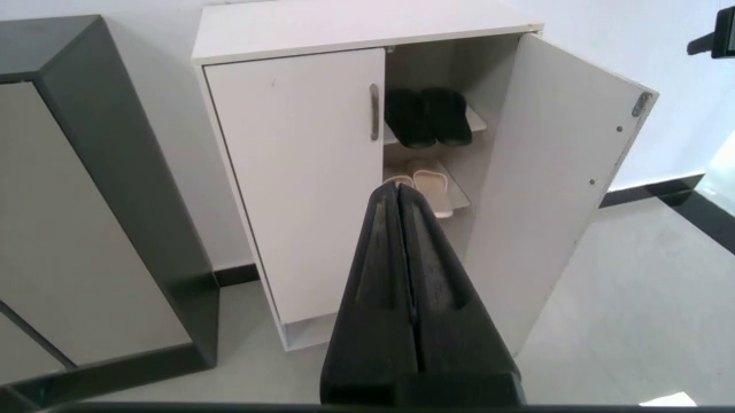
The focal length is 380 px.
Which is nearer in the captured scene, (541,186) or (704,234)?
(541,186)

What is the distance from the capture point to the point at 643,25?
96.0 centimetres

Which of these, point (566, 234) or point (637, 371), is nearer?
point (566, 234)

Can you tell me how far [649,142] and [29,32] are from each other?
1.610 metres

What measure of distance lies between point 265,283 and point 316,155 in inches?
12.70

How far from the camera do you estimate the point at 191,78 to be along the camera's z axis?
29.84 inches

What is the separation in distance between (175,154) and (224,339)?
506 millimetres

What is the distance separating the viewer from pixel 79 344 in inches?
30.72

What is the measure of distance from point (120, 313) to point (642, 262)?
4.719 feet

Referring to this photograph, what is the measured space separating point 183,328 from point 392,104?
646mm

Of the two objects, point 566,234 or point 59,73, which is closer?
point 59,73

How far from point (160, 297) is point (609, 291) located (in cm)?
119.4

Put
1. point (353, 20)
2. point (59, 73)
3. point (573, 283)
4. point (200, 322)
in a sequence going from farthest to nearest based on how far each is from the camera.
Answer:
point (573, 283) > point (200, 322) > point (353, 20) > point (59, 73)

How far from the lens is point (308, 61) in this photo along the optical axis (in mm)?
514

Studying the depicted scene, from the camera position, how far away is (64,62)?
514 mm

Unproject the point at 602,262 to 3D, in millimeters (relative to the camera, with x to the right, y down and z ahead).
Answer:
(754, 162, 1197)

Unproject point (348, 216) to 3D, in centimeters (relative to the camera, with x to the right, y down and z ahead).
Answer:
(-2.8, 1.0, 71.9)

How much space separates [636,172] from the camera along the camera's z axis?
1361mm

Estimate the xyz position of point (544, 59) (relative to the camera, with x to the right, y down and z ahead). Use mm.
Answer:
(275, -230, 575)

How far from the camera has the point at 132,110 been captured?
0.717 meters

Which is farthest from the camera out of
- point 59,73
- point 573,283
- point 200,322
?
point 573,283

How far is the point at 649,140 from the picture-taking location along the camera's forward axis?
4.124ft

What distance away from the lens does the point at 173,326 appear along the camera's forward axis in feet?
2.648
